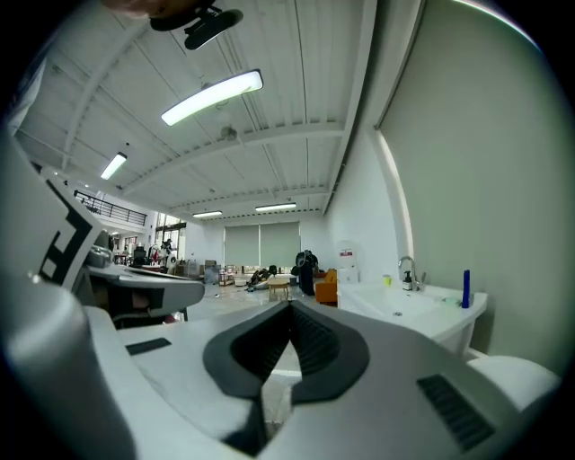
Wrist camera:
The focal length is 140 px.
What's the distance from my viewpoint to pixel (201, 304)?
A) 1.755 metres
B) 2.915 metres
B
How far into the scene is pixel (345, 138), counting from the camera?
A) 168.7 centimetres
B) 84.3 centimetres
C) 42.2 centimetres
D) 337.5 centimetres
A
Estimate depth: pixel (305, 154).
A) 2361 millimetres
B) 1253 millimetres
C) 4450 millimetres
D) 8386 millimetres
A
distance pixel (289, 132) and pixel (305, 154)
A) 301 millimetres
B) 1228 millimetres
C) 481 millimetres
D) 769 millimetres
D
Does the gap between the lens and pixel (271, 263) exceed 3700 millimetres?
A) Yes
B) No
A
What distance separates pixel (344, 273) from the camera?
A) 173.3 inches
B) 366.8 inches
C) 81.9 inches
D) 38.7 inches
C
